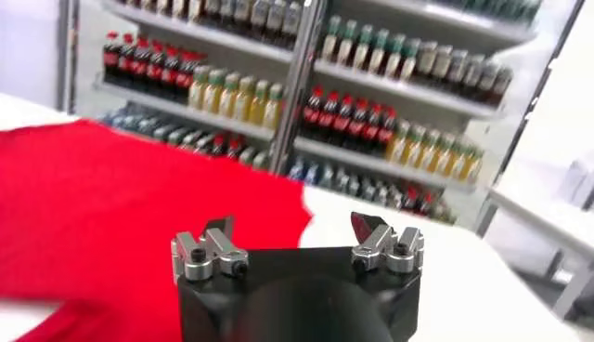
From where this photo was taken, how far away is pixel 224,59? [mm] 1332 millimetres
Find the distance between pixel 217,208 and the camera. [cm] 39.1 centimetres
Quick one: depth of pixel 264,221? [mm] 390 millimetres
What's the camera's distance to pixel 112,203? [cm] 35.2 centimetres
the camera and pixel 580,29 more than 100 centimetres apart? Yes
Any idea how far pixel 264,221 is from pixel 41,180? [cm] 26.7 centimetres
